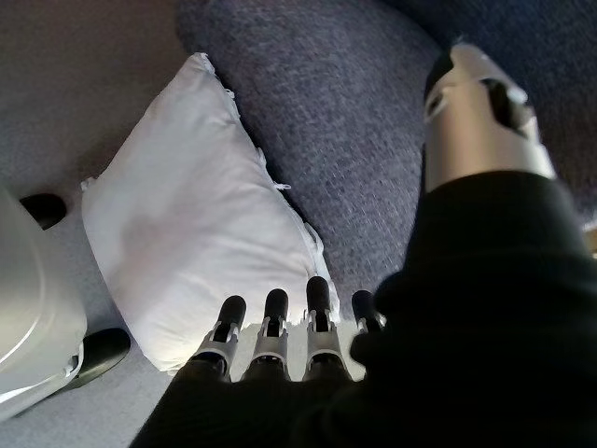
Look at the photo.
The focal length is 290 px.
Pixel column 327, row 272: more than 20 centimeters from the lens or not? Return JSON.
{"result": true}
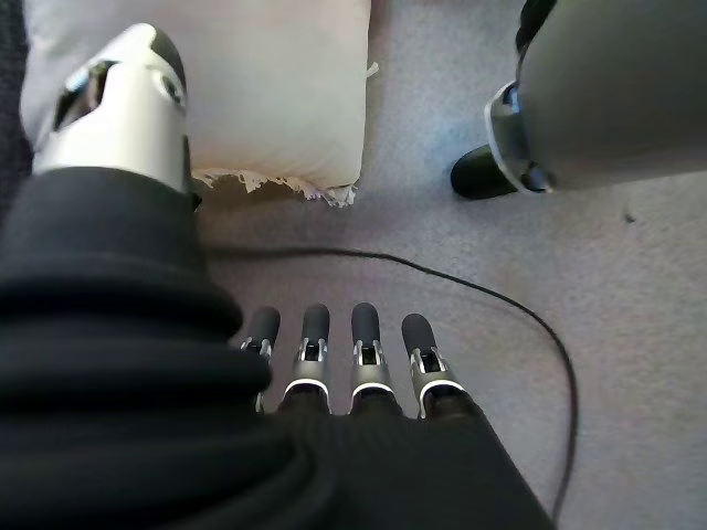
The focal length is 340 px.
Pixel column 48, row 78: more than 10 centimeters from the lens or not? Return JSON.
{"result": true}
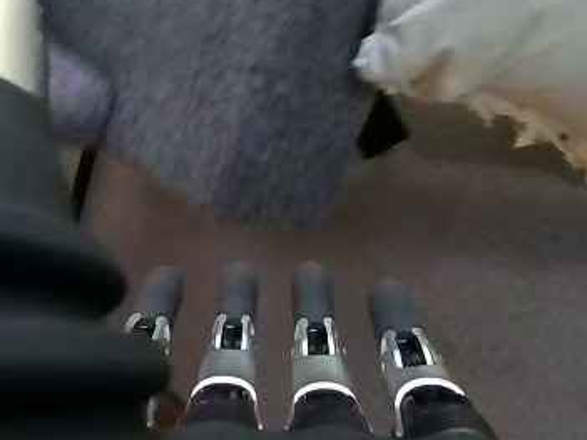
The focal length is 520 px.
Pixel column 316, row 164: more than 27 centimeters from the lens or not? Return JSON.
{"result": true}
